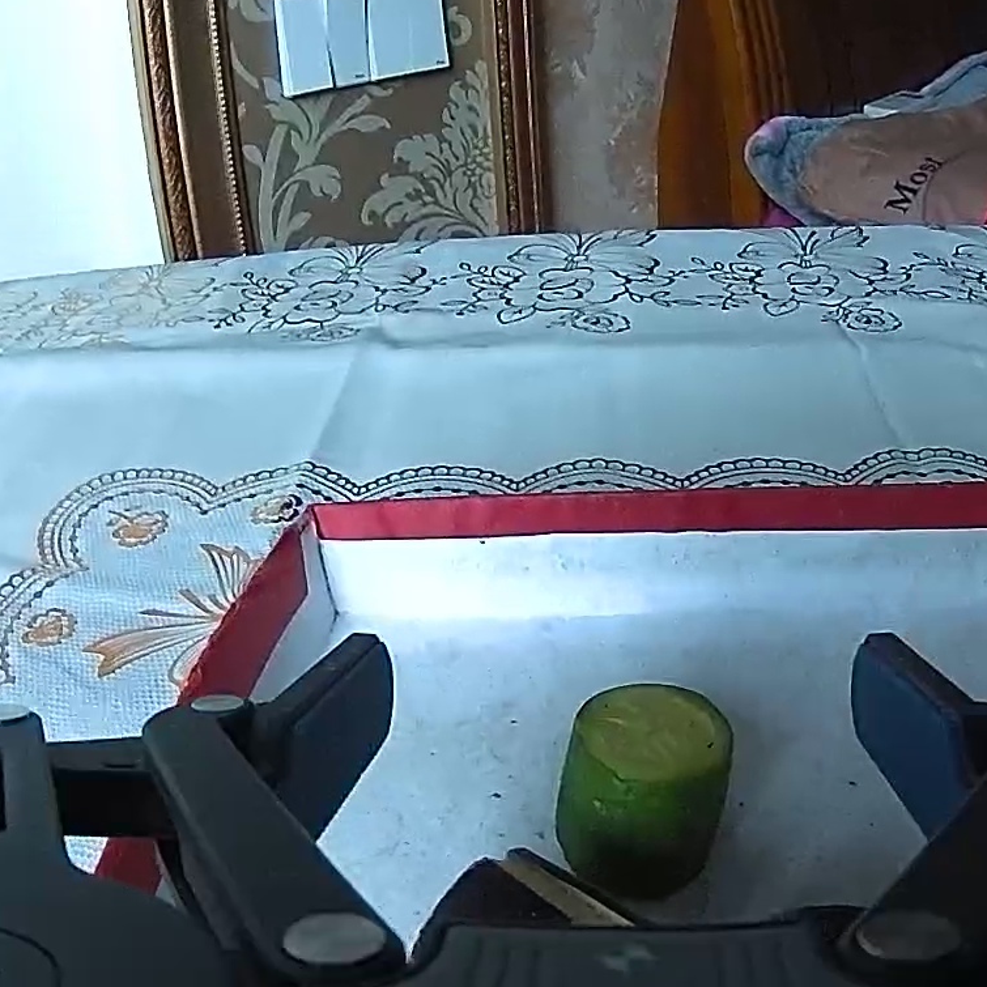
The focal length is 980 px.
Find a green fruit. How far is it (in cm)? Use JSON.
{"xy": [645, 777], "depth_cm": 16.9}
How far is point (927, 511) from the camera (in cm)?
24.2
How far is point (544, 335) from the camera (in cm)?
41.8
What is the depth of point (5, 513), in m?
0.30
